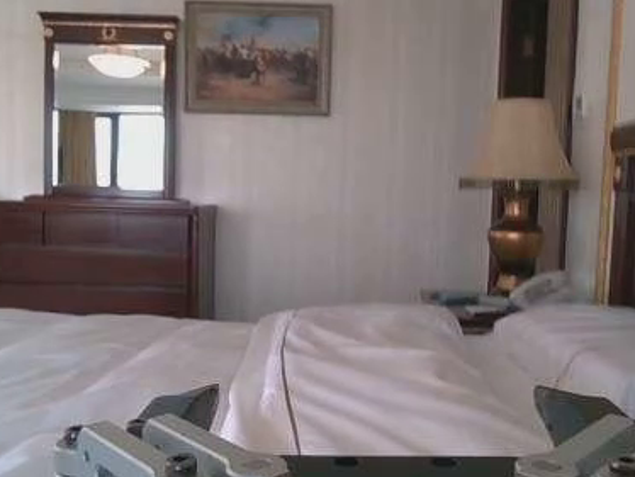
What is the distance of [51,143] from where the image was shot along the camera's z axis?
3.666 metres

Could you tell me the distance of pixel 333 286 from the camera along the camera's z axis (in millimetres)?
3750

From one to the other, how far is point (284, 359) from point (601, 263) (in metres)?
1.469

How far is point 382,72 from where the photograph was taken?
12.017 ft

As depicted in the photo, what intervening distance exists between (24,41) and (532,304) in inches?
120.63

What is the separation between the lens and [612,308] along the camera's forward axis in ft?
5.668

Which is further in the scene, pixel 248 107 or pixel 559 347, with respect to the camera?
pixel 248 107

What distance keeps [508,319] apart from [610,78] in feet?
3.112

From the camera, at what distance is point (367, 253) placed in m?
3.733

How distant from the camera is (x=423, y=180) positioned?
3.698m

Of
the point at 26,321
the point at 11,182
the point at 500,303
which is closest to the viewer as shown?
the point at 26,321

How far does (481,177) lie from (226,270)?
5.949 feet

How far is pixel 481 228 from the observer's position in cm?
370.7

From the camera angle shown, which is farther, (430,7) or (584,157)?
(430,7)

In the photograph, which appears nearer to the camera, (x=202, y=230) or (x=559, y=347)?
(x=559, y=347)

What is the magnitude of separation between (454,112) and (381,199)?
0.628 metres

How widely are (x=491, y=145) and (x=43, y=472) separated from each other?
76.54 inches

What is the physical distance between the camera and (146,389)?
1.085 meters

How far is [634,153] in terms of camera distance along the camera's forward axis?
71.13 inches

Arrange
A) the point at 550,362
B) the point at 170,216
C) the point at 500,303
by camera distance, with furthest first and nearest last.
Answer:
the point at 170,216 > the point at 500,303 > the point at 550,362

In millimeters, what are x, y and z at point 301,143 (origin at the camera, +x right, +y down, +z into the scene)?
(-86, -524, 3699)

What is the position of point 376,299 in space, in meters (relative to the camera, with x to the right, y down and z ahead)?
(0.333, 0.347, 3.748)

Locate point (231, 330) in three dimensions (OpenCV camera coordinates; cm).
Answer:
(-21.2, 23.0, 166.7)
